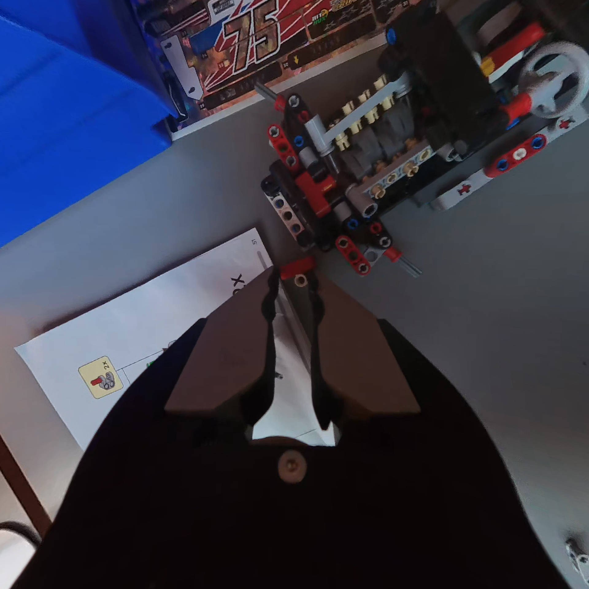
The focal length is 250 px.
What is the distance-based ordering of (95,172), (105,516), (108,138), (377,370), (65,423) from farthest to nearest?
(65,423)
(95,172)
(108,138)
(377,370)
(105,516)

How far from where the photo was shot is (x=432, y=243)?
14.4 centimetres

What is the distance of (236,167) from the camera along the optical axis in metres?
0.151

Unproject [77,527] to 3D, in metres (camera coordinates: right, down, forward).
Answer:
(-0.039, 0.042, 0.045)

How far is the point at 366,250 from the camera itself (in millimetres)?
129

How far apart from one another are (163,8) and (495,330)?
269 mm

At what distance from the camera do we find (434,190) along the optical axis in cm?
13.0

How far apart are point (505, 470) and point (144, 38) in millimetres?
249

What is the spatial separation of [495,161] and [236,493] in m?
0.163

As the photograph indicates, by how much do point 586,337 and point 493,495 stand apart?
0.517 feet

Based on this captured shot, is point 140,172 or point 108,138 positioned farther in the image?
point 140,172

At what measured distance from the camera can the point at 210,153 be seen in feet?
0.496

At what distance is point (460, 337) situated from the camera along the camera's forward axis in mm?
150

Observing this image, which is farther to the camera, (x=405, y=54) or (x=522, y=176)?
(x=522, y=176)

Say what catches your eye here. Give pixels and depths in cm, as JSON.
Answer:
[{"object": "partly built brick car model", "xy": [366, 153], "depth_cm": 11.0}]

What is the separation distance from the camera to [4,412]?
0.647ft

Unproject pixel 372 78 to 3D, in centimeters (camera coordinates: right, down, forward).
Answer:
(4.3, -11.9, 13.5)

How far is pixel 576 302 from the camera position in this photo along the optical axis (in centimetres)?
13.9
